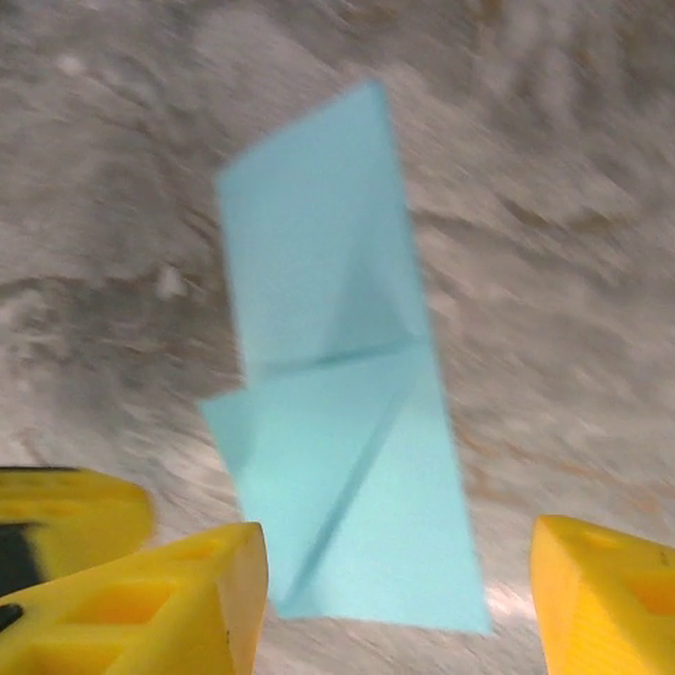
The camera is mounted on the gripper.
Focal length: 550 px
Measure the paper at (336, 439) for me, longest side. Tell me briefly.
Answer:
Roughly 0.201 m.
